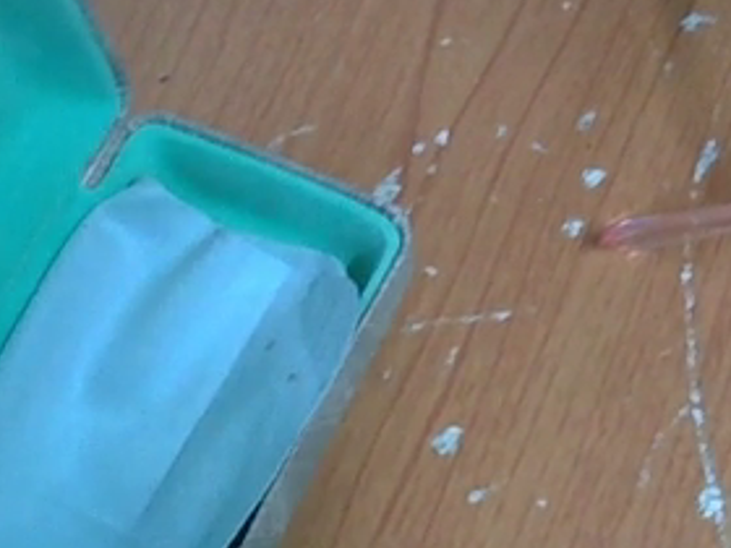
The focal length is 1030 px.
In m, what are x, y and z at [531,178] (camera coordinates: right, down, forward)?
(0.036, -0.020, 0.218)

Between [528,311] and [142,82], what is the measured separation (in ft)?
0.337

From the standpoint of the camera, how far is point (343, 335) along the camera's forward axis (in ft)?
0.627

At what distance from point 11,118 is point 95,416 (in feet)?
0.190

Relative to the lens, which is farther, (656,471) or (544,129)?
(544,129)

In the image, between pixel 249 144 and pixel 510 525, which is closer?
pixel 510 525

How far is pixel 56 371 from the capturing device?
0.201 m

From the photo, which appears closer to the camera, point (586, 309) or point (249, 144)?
point (586, 309)

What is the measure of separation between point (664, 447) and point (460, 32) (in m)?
0.103

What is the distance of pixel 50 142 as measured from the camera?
0.664ft

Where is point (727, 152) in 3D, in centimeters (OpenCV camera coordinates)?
(7.8, -2.6, 21.4)

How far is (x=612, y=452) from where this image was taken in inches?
7.67

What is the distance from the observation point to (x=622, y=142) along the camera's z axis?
0.716ft

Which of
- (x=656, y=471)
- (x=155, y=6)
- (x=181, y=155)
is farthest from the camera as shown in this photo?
(x=155, y=6)

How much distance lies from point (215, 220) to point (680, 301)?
0.097 m

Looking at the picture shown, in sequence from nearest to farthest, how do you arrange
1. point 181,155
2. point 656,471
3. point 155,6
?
point 656,471
point 181,155
point 155,6

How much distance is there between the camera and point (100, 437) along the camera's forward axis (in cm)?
20.2

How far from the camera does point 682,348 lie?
200mm

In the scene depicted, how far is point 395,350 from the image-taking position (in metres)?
0.208

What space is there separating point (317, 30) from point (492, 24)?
40mm

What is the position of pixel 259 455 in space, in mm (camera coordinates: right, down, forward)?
(-19, 33, 188)

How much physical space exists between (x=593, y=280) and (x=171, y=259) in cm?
8.6

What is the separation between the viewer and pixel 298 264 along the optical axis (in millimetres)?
212
